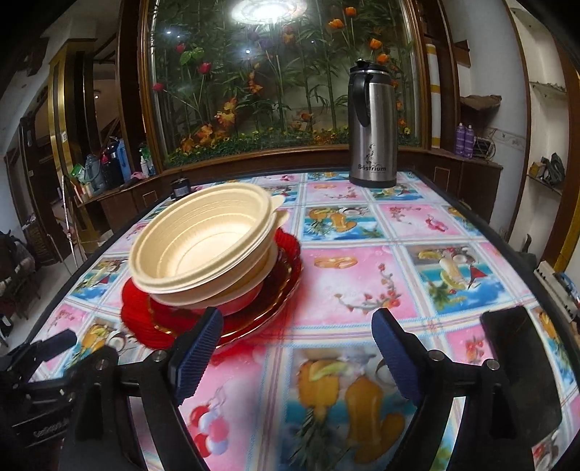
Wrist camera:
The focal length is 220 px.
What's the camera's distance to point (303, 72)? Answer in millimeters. 1026 millimeters
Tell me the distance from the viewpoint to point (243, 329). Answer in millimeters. 168 millimeters
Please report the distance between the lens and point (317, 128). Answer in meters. 1.218 meters
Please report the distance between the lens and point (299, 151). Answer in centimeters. 120.8 centimeters
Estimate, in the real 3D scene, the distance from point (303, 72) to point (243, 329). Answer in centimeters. 142.0 centimeters
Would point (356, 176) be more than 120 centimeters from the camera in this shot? no
